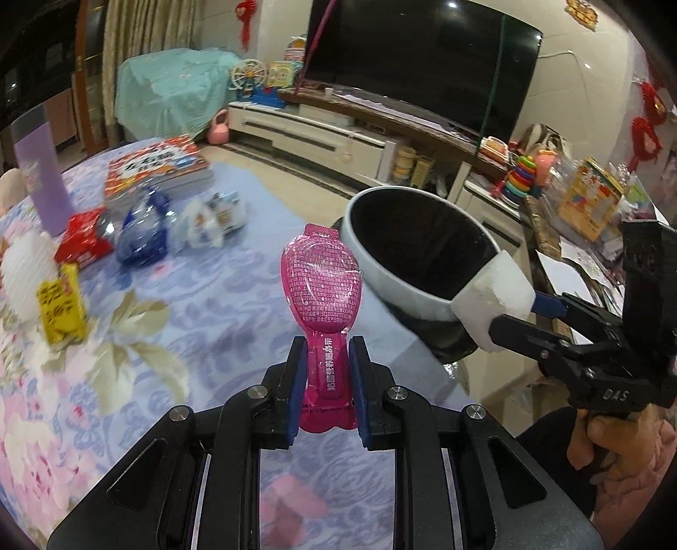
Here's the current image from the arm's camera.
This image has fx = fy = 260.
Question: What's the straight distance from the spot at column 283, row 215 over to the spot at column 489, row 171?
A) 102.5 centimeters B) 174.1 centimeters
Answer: A

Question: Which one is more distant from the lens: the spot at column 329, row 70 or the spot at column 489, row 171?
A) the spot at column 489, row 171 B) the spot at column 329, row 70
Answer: B

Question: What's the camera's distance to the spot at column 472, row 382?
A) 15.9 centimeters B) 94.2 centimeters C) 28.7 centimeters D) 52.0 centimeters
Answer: D

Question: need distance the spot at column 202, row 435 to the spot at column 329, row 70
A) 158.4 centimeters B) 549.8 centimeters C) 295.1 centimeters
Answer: A

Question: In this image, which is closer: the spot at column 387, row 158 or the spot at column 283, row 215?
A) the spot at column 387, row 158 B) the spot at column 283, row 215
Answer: B

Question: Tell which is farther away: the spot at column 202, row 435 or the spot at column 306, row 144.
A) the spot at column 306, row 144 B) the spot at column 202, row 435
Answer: A

